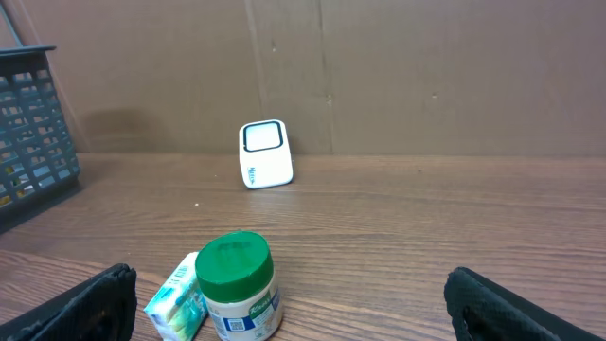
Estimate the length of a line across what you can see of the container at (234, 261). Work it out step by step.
True span ≈ 6.0 cm
Opposite edges: (204, 297), (275, 279)
Span in the image = √((275 − 204)² + (297 − 279)²) = 73 px
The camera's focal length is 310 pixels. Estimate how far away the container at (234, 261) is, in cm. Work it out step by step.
Distance = focal length × true span ÷ span in the image = 310 × 6.0 ÷ 73 = 25.5 cm
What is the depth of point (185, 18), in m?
0.63
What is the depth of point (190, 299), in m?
0.29
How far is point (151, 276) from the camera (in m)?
0.38
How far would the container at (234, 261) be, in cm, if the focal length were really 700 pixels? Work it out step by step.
Distance = focal length × true span ÷ span in the image = 700 × 6.0 ÷ 73 = 57.5 cm
